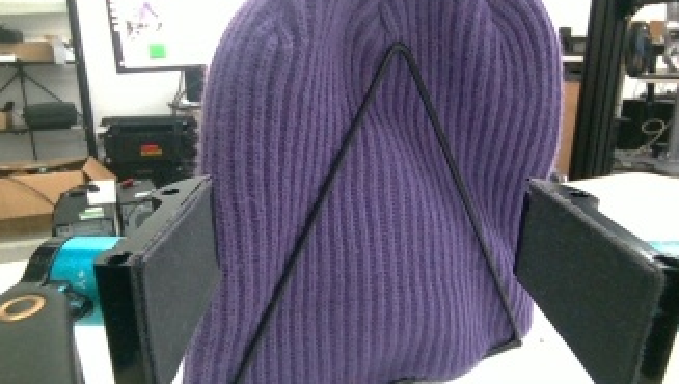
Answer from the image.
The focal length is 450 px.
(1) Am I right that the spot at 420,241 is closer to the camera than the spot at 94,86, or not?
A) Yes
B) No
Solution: A
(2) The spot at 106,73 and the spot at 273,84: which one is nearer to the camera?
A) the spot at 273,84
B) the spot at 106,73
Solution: A
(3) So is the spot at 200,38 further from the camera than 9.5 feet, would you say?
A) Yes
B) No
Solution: B
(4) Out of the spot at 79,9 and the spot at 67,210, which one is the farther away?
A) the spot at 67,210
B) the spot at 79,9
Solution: B
